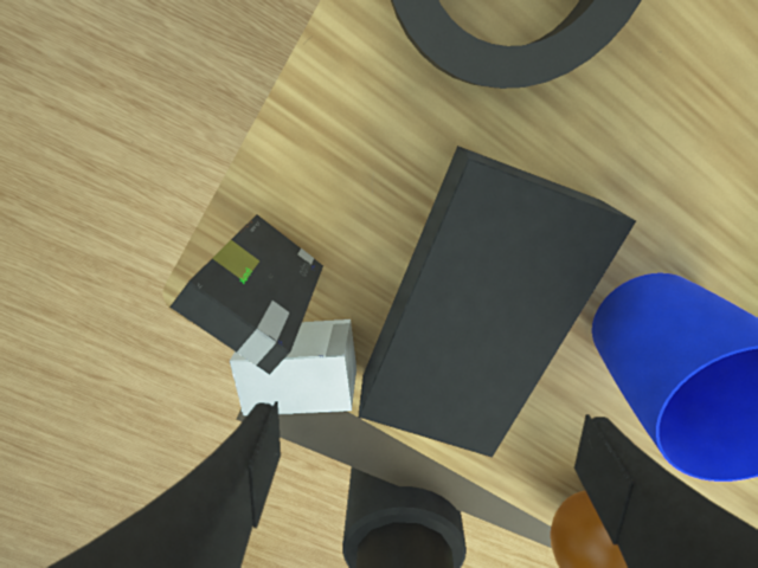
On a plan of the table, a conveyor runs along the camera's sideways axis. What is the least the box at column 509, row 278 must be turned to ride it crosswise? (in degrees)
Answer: 15 degrees
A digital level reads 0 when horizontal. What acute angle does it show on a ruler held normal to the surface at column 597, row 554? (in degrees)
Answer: 40 degrees
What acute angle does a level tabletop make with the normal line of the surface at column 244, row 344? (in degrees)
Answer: 90 degrees
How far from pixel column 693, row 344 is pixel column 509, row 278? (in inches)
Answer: 3.1 inches
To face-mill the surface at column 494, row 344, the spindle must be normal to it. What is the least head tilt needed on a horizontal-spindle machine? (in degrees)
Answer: 90 degrees
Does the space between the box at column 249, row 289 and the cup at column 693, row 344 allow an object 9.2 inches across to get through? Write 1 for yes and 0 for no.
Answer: 0
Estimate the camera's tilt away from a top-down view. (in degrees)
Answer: 24 degrees
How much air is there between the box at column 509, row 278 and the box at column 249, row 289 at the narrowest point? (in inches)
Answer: 1.8 inches
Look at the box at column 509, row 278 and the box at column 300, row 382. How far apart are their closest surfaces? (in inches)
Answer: 0.2 inches
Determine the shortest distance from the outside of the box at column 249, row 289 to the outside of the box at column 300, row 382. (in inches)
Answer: 1.0 inches
